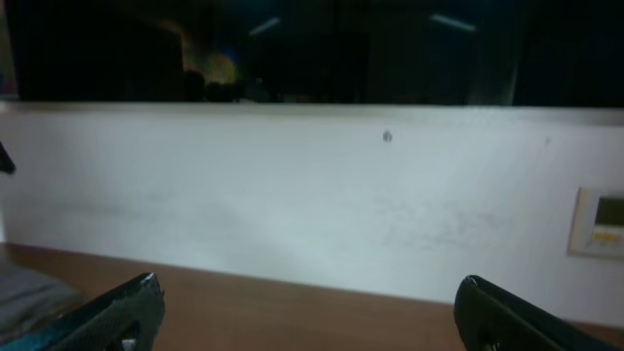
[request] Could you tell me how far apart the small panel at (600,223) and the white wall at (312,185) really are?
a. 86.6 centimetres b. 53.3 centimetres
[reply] b.
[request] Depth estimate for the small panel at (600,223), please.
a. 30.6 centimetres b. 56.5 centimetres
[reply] b.
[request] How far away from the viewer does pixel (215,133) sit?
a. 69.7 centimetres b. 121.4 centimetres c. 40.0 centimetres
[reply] a.
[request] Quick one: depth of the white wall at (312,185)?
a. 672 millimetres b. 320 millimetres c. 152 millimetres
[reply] a.
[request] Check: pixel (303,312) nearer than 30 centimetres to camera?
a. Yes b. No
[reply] b.
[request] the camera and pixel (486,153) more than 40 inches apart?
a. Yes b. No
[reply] b.
